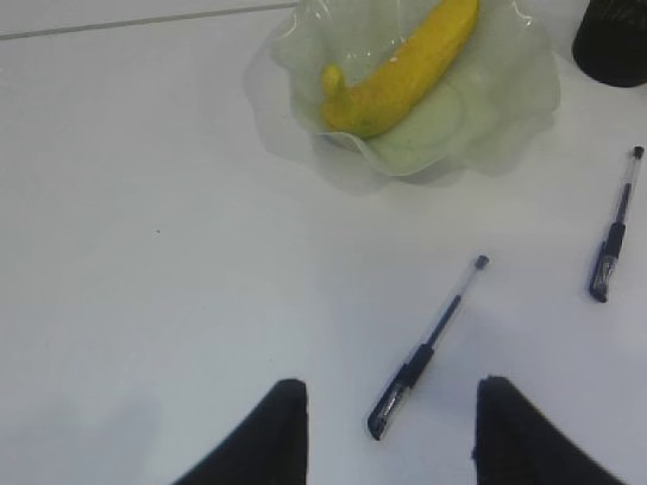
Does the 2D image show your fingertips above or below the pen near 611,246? The fingertips appear below the pen near 611,246 in the 2D image.
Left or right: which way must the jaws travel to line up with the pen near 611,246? Measured against the claw, the pen near 611,246 lies right.
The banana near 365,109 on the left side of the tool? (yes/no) Yes
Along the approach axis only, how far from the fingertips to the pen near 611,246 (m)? The pen near 611,246 lies ahead of the gripper tips, along the gripper axis, by 0.303 meters.
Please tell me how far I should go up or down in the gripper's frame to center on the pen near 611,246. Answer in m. For the arm to point straight at the pen near 611,246, its up/down shift in the end effector's frame is 0.067 meters down.
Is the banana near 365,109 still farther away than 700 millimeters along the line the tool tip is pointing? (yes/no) No
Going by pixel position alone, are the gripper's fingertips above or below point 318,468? In the shot, the gripper's fingertips are above point 318,468.
